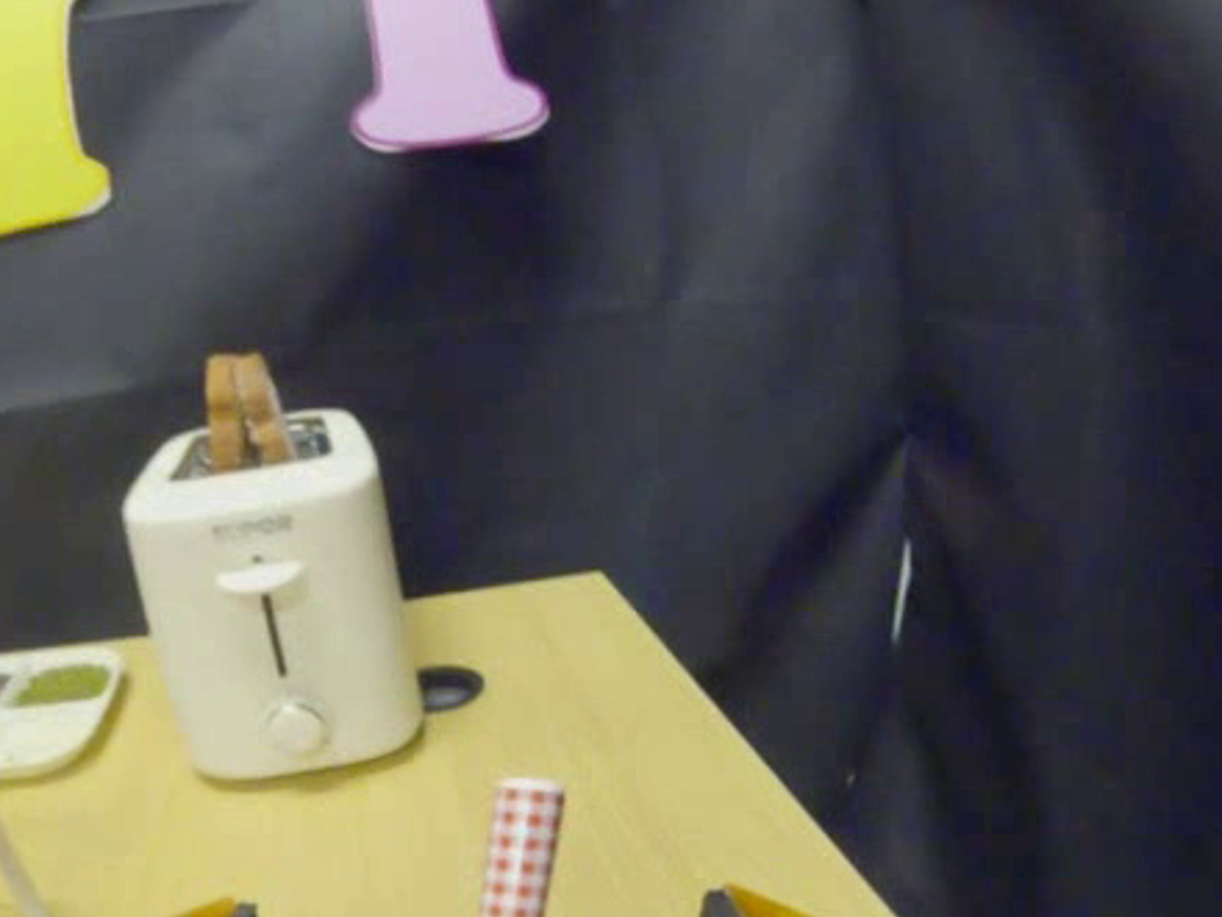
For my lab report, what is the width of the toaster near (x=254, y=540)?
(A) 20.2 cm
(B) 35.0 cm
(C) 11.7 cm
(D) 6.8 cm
C

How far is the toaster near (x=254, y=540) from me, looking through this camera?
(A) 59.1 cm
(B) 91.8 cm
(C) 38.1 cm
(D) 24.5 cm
C

